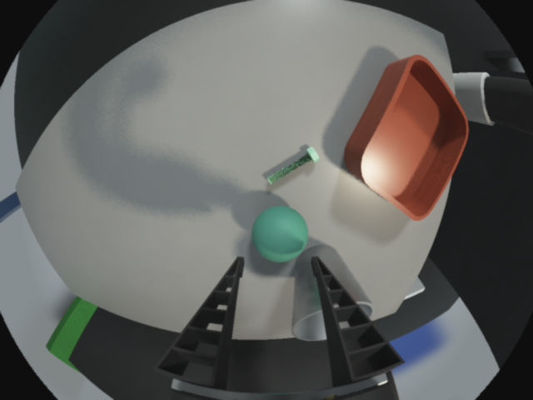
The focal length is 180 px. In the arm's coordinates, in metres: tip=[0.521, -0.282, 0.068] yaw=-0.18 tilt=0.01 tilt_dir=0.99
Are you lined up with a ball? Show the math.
Ball: pixel (280, 233)
Going straight down, the gripper lands at: (277, 254)
Gap right in the image ≈ 0.002 m
Gap up in the image ≈ 0.018 m
Image right, in the arm's axes = (cos(yaw), sin(yaw)) = (cos(-0.18), sin(-0.18)) = (0.984, -0.179)
Image up, in the arm's axes = (-sin(yaw), cos(yaw)) = (0.179, 0.984)
Move = gap right × image right + gap up × image up = 0.002 × (0.984, -0.179) + 0.018 × (0.179, 0.984) = (0.005, 0.017) m
New position = tip + move = (0.521, -0.282) + (0.005, 0.017) = (0.526, -0.265) m
Length of the move = √(0.005² + 0.017²) = 0.018 m
Lined up (within 0.02 m)? 0.018 < 0.02, so yes
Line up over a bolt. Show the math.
Bolt: pixel (294, 166)
Going straight down, the gripper lands at: (277, 254)
Gap right in the image ≈ 0.016 m
Gap up in the image ≈ 0.063 m
Image right, in the arm's axes = (cos(yaw), sin(yaw)) = (cos(-0.18), sin(-0.18)) = (0.984, -0.179)
Image up, in the arm's axes = (-sin(yaw), cos(yaw)) = (0.179, 0.984)
Move = gap right × image right + gap up × image up = 0.016 × (0.984, -0.179) + 0.063 × (0.179, 0.984) = (0.027, 0.059) m
New position = tip + move = (0.521, -0.282) + (0.027, 0.059) = (0.548, -0.223) m
Length of the move = √(0.027² + 0.059²) = 0.065 m
Lined up already (within 0.02 m)? 0.065 ≥ 0.02, so no
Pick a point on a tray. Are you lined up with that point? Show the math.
Tray: pixel (409, 137)
Going straight down, the gripper lands at: (277, 254)
Gap right in the image ≈ 0.147 m
Gap up in the image ≈ 0.102 m
Image right, in the arm's axes = (cos(yaw), sin(yaw)) = (cos(-0.18), sin(-0.18)) = (0.984, -0.179)
Image up, in the arm's axes = (-sin(yaw), cos(yaw)) = (0.179, 0.984)
Move = gap right × image right + gap up × image up = 0.147 × (0.984, -0.179) + 0.102 × (0.179, 0.984) = (0.163, 0.074) m
New position = tip + move = (0.521, -0.282) + (0.163, 0.074) = (0.684, -0.208) m
Length of the move = √(0.163² + 0.074²) = 0.179 m
Lined up (within 0.02 m)? 0.179 ≥ 0.02, so no
